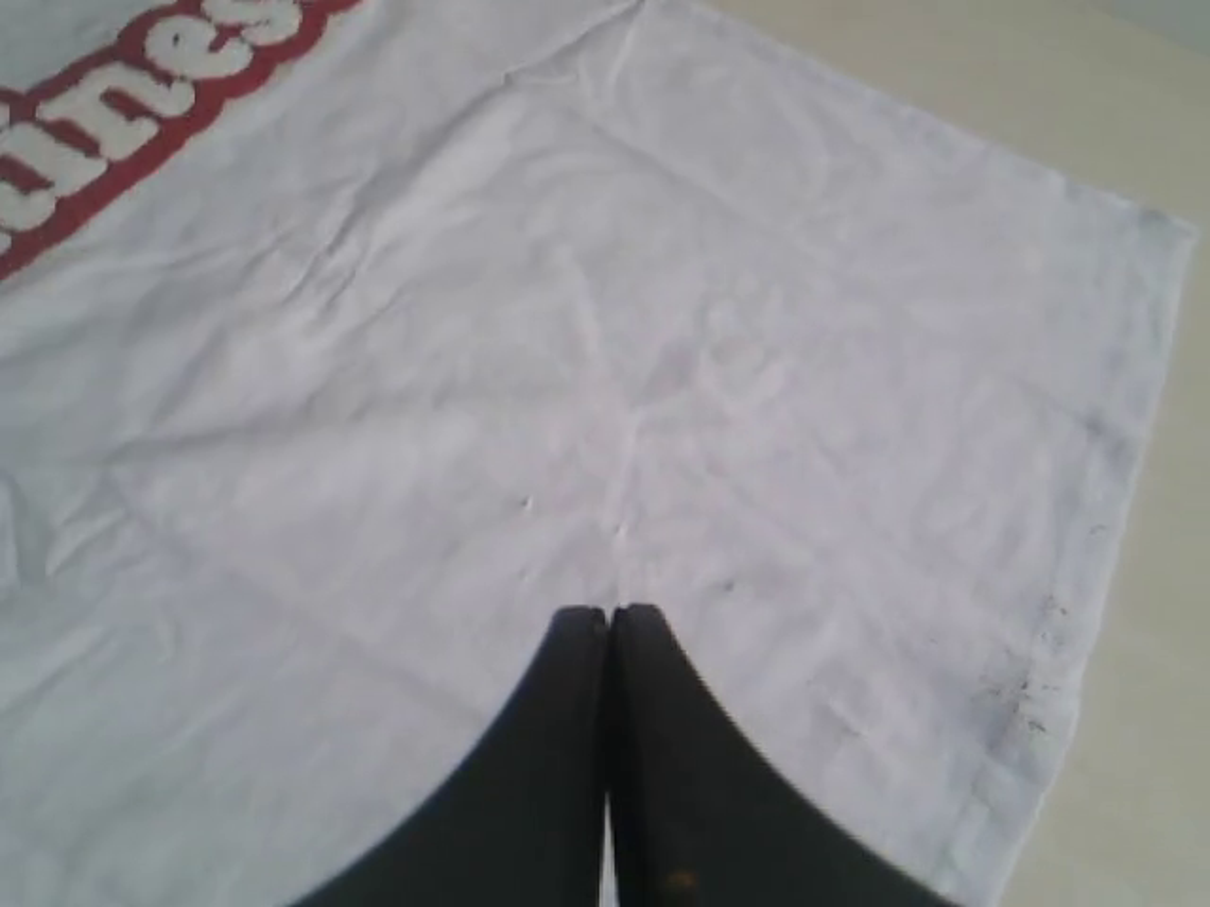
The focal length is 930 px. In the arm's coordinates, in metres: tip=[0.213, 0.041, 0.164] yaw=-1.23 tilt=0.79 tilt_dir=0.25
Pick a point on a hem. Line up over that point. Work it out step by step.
Hem: at (1116, 475)
Going straight down, the gripper lands at: (531, 779)
Error right in the image ≈ 0.223 m
Error up in the image ≈ 0.116 m
Image right, in the arm's axes = (cos(yaw), sin(yaw)) = (cos(-1.23), sin(-1.23)) = (0.334, -0.942)
Image up, in the arm's axes = (-sin(yaw), cos(yaw)) = (0.942, 0.334)
Move = error right × image right + error up × image up = 0.223 × (0.334, -0.942) + 0.116 × (0.942, 0.334) = (0.184, -0.171) m
Goal = tip + move = (0.213, 0.041) + (0.184, -0.171) = (0.397, -0.130) m
Distance to move = √(0.184² + (-0.171)²) = 0.251 m
Already lined up (within 0.02 m)? 0.251 ≥ 0.02, so no
